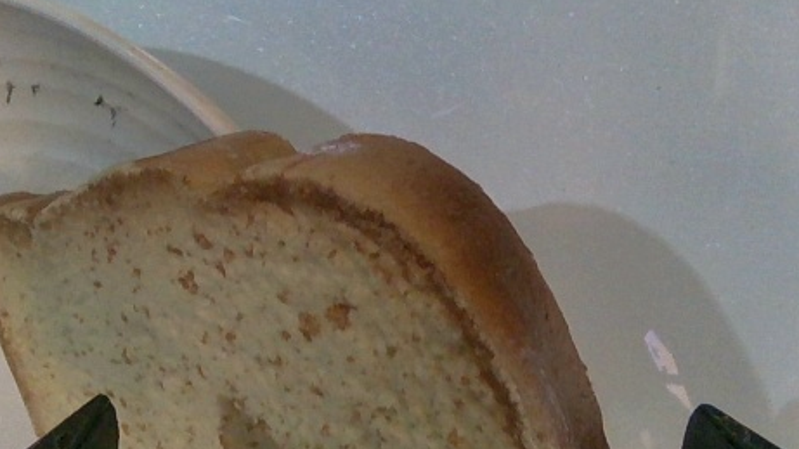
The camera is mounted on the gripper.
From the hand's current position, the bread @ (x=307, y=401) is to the left.
